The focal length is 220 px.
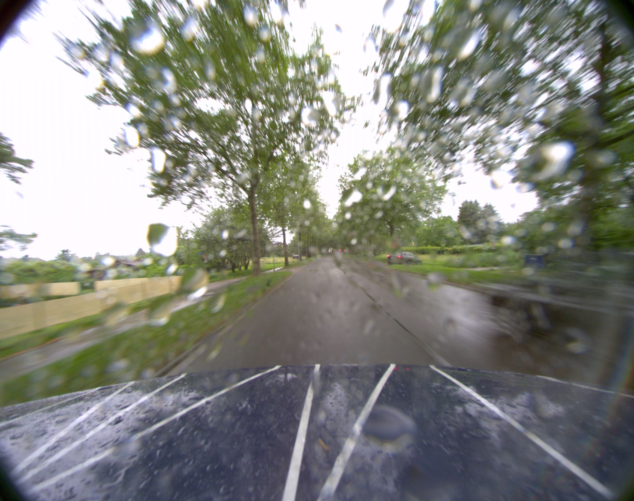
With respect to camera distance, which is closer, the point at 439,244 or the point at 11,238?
the point at 11,238

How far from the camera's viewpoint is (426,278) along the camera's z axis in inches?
470

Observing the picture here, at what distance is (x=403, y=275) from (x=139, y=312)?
15.7m

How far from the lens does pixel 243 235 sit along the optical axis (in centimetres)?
3177

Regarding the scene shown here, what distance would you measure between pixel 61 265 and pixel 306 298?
43.1 metres

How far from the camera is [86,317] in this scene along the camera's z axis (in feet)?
33.3

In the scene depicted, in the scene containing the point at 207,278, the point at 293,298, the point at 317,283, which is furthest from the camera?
the point at 207,278

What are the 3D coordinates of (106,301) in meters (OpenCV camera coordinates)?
(-10.57, 2.38, 11.09)

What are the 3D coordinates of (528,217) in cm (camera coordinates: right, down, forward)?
(1971, -334, 2086)

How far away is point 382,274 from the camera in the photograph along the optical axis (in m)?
15.1

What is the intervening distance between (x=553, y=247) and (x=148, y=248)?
69.7 meters

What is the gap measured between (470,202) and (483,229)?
42.4 ft

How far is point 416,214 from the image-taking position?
28.7 meters

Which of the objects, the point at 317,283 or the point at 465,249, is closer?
the point at 317,283

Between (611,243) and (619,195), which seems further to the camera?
(619,195)

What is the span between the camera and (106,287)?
18047 mm

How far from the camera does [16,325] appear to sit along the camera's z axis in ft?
25.9

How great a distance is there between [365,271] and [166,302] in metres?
14.2

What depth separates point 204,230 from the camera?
2805 cm

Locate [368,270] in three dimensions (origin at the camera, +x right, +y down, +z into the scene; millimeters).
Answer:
(4298, 1463, 19091)

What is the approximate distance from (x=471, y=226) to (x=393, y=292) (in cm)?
7062

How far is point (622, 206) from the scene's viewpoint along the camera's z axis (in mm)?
17490

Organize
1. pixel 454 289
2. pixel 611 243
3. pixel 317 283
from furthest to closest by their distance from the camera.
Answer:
pixel 611 243, pixel 317 283, pixel 454 289
